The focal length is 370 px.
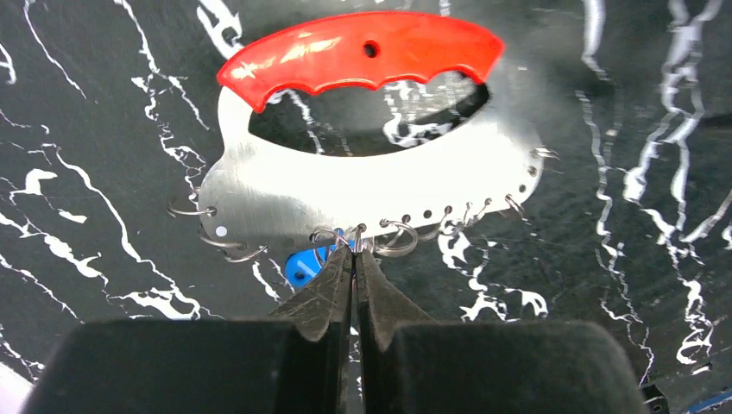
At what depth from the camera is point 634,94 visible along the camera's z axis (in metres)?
0.18

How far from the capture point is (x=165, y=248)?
186 mm

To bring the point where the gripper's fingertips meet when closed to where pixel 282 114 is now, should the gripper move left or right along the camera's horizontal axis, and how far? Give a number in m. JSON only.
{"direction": "left", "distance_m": 0.031}

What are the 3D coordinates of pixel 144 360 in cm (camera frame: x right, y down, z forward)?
(-1.8, 1.3, 3.1)

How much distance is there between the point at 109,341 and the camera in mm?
32

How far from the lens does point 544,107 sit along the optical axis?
179 mm

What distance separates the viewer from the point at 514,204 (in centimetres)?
20.1

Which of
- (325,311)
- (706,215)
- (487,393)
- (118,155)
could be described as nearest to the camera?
(487,393)

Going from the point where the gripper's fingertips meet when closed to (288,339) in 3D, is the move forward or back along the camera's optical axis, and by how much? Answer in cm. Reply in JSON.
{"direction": "back", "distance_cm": 11.2}

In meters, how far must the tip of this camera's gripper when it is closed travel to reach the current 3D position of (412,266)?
0.07

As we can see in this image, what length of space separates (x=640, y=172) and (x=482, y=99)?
106 mm

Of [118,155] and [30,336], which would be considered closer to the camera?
[118,155]

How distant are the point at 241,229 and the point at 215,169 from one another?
33mm

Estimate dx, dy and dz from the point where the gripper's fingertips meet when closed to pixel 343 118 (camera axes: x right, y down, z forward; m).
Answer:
(-0.005, -0.059, 0.020)

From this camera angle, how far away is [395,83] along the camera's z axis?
166mm

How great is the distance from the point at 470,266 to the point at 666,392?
9.22 inches

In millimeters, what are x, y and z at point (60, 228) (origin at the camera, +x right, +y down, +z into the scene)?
(-141, 8, 174)

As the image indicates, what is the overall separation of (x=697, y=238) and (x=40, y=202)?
362 millimetres

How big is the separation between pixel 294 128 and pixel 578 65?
135 millimetres

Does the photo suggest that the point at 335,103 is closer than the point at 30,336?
Yes

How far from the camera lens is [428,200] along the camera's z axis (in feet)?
0.63

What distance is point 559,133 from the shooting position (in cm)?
18.6

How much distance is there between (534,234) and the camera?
21.2 centimetres

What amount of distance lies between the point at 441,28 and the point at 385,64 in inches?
1.01

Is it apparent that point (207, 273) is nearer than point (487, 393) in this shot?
No

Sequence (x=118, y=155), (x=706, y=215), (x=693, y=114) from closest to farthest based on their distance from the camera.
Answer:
1. (x=118, y=155)
2. (x=693, y=114)
3. (x=706, y=215)

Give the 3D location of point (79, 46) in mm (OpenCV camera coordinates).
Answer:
(-109, -64, 144)
